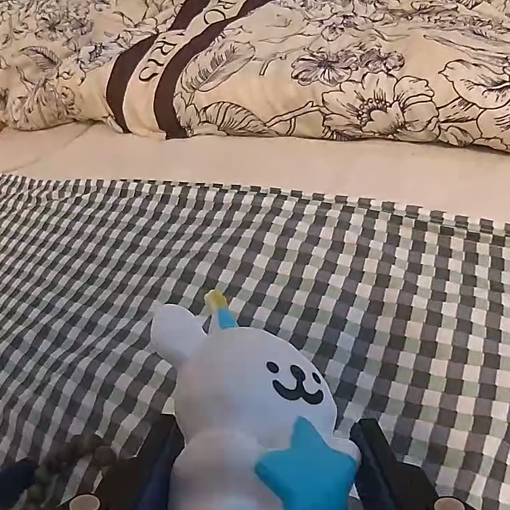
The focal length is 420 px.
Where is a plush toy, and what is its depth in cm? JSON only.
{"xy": [261, 476], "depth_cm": 8.1}
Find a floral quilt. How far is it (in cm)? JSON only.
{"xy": [231, 11], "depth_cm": 50.1}
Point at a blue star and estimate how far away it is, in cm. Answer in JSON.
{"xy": [310, 476], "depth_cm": 8.6}
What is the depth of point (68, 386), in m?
0.252
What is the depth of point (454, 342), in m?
0.223
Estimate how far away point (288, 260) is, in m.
0.287
